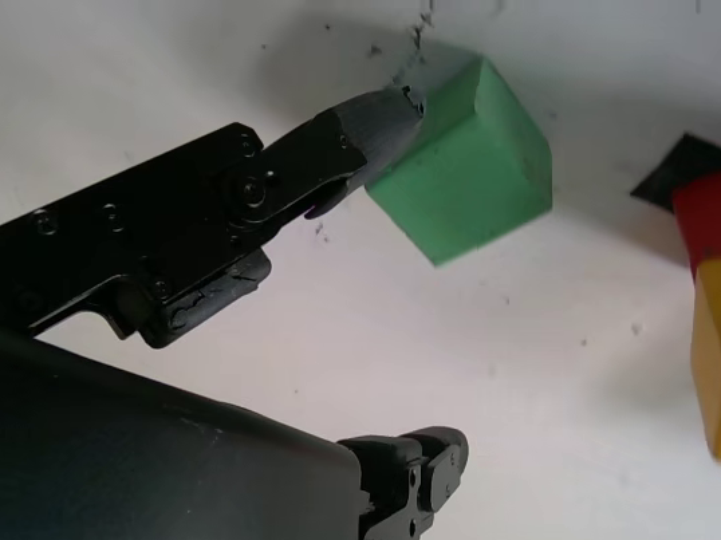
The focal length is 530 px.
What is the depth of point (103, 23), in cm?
23.2
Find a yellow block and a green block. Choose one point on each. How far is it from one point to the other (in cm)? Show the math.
Yellow block: pixel (714, 278), depth ≈ 16.5 cm
Green block: pixel (473, 180), depth ≈ 18.0 cm
Difference in the image plane ≈ 8.0 cm
Depth difference = 18.0 - 16.5 = 1.5 cm
Distance = sqrt(difference in the image plane^2 + depth difference^2) = sqrt(8.0^2 + 1.5^2) = 8.1 cm
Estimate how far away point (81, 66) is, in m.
0.251
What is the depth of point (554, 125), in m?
0.203
